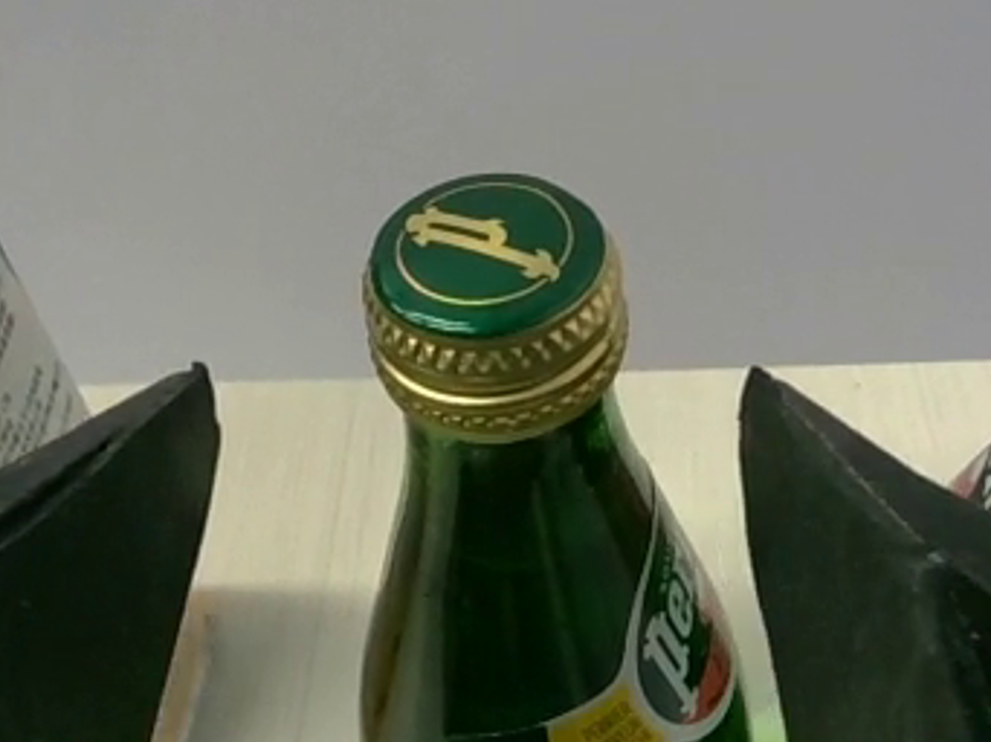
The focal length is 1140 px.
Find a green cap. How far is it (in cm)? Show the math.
Pixel: (494, 294)
Edges: (495, 175), (495, 439)
Size in pixels = 439 − 175 = 264 px
True size ≈ 2.7 cm
Depth = focal length × true size ÷ size in pixels = 1140 × 2.7 ÷ 264 = 11.7 cm
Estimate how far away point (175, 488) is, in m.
0.135
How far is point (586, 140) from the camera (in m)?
0.537
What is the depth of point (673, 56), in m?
0.502
